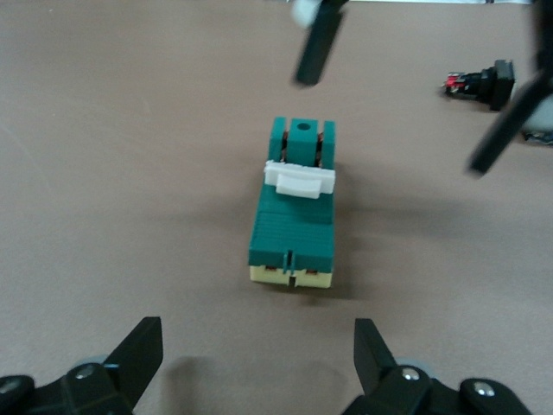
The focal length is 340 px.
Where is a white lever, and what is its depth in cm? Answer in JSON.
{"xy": [300, 180], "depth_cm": 17.7}
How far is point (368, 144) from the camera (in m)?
0.28
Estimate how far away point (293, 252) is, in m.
0.17
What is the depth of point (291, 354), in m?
0.16
